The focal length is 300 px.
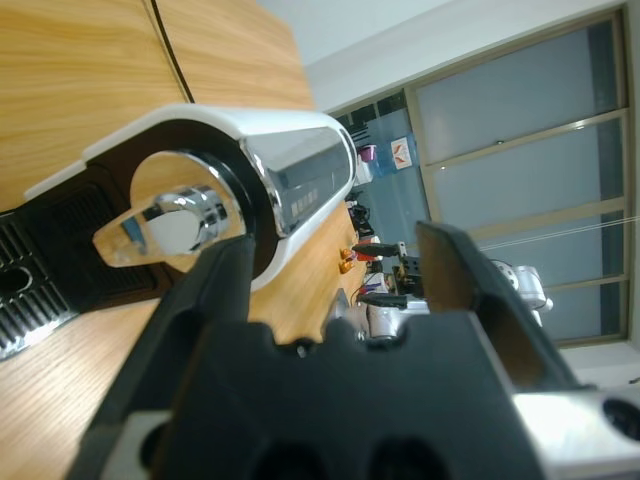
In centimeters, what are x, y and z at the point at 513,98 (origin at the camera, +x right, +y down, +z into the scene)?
(130.3, -112.2, 205.8)

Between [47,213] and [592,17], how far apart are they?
9.309 feet

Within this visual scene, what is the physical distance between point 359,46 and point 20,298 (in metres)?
2.404

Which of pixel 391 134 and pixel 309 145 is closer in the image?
pixel 309 145

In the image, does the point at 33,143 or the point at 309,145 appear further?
the point at 33,143

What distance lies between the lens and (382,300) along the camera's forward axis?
0.463m

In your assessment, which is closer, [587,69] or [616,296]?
[587,69]

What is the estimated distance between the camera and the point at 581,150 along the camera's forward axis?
2.083 m

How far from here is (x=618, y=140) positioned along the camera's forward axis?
6.540 feet

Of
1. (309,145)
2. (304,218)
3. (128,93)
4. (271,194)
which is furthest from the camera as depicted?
(128,93)

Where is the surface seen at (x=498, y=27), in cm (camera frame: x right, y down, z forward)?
(105.7, -142.7, 179.5)

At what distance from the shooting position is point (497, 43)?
6.083 feet

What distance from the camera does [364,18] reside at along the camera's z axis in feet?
6.444

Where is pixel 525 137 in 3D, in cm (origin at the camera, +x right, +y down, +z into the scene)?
(143.3, -87.8, 213.2)

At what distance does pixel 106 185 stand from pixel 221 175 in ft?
0.258

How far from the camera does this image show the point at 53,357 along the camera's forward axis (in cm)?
21.7

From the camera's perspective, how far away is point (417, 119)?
2.263 meters

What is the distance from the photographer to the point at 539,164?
2188 millimetres

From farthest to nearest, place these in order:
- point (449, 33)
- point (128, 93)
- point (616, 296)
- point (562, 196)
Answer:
point (616, 296) → point (562, 196) → point (449, 33) → point (128, 93)

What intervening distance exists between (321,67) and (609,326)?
3.189 m

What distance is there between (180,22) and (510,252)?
273.8 centimetres

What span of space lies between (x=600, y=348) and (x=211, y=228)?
3487 mm

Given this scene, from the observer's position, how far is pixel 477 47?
187.0 cm
